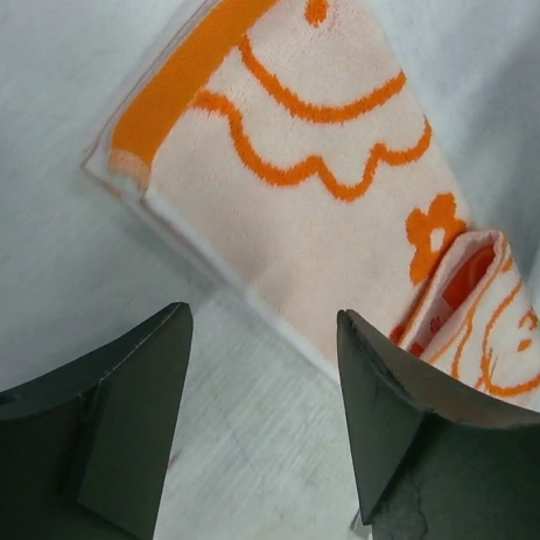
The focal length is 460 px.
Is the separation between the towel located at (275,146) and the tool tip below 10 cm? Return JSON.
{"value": true}

